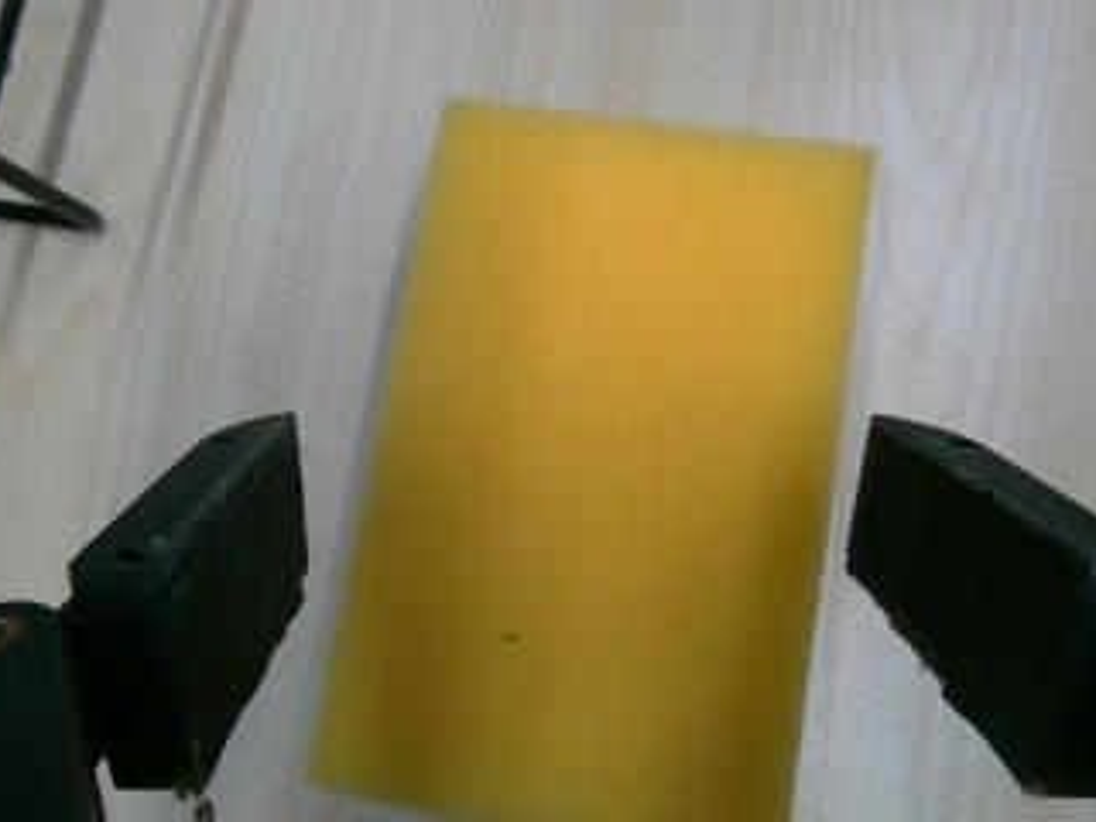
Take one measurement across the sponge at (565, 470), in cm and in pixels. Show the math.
Physical size ≈ 6.8 cm
Endpoints: (379, 446), (827, 505)
Size in pixels = sqrt((827 - 379)^2 + (505 - 446)^2) = 452 px
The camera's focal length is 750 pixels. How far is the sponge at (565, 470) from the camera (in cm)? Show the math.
Depth = focal length * physical size / size in pixels = 750 * 6.8 / 452 = 11.3 cm
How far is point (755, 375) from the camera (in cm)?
11.2
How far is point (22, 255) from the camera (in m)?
0.16
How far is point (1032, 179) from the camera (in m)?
0.15
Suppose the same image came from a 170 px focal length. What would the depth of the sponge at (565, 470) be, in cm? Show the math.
Depth = focal length * physical size / size in pixels = 170 * 6.8 / 452 = 2.6 cm
